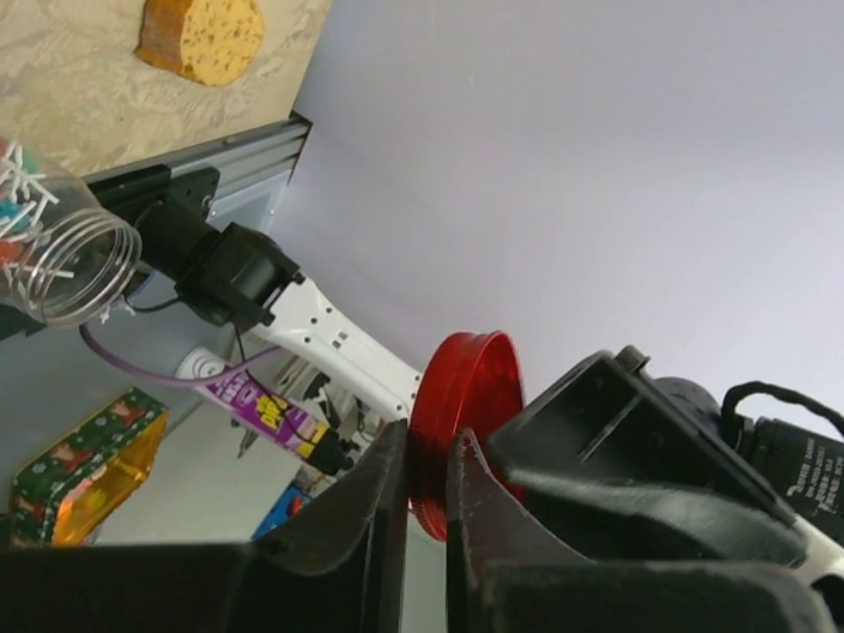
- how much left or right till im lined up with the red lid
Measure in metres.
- 0.008 metres to the right or so.
